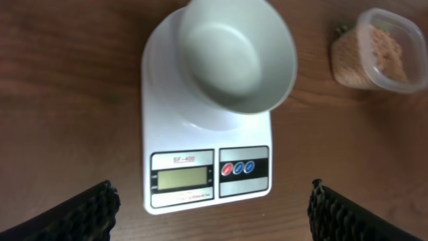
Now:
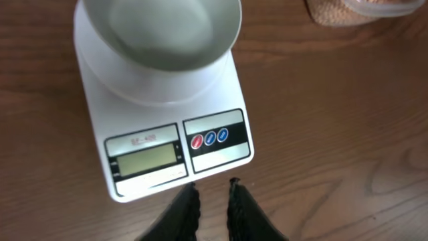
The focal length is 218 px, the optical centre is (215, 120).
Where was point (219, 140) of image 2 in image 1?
[245, 171]
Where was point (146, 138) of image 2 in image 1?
[186, 158]
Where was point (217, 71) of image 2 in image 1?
hidden
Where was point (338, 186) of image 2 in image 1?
hidden
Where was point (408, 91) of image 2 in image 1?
[399, 154]
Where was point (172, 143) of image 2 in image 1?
[206, 167]
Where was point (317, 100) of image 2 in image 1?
[326, 149]
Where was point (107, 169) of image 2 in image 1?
[147, 180]
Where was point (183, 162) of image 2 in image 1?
[212, 185]
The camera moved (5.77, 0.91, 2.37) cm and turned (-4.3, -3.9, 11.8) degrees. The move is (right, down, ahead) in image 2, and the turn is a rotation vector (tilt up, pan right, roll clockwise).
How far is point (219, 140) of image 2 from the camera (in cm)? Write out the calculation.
In image 1: (245, 171)
Lens distortion: small
With the camera's turn undone = (245, 171) rotated by (4.3, 3.9, -11.8) degrees = (268, 146)
Parallax in x = 268 - 219 = 49 px
Pixels from centre = 268 - 215 = 53 px
Depth = (focal length * move right - pixels from centre * move ahead) / parallax = (218 * 5.77 - 53 * 2.37) / 49 = (1257.86 - 125.61) / 49 = 1132.25 / 49 = 23.1 cm
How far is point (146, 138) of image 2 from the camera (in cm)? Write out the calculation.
In image 1: (186, 158)
Lens distortion: small
With the camera's turn undone = (186, 158) rotated by (4.3, 3.9, -11.8) degrees = (208, 145)
Parallax in x = 208 - 146 = 62 px
Pixels from centre = 208 - 215 = -7 px
Depth = (focal length * move right - pixels from centre * move ahead) / parallax = (218 * 5.77 - (-7) * 2.37) / 62 = (1257.86 - (-16.59)) / 62 = 1274.45 / 62 = 20.6 cm
